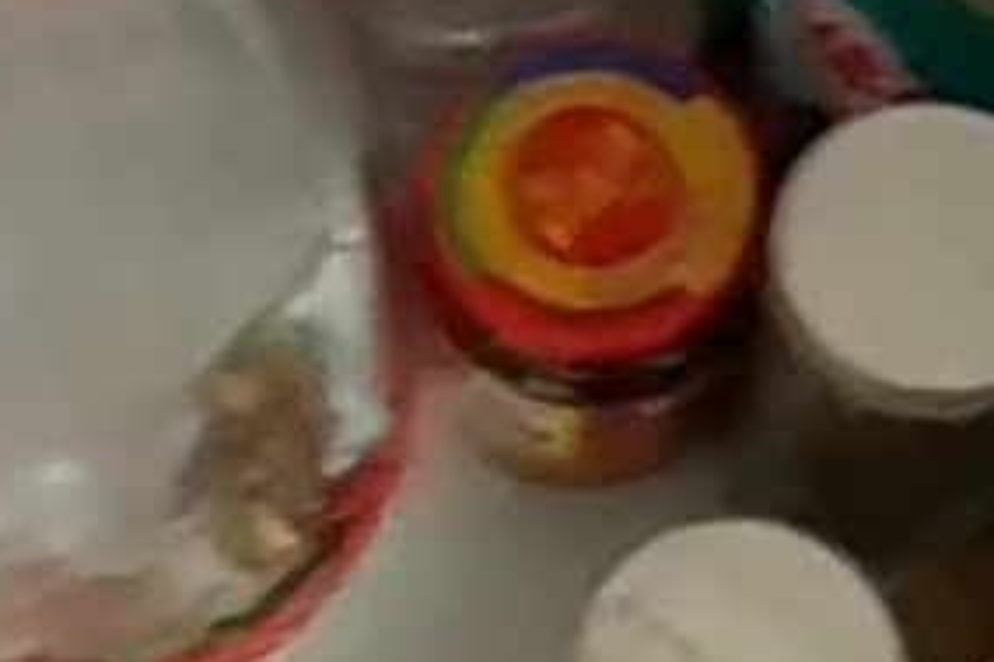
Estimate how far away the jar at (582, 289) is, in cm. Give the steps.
Endpoints: (582, 40), (582, 486)
Physical size ≈ 10.1 cm
Size in pixels = 486 - 40 = 446 px
Focal length ≈ 2410 px
Distance from the camera = focal length × physical size / size in pixels = 2410 × 10.1 / 446 = 54.6 cm
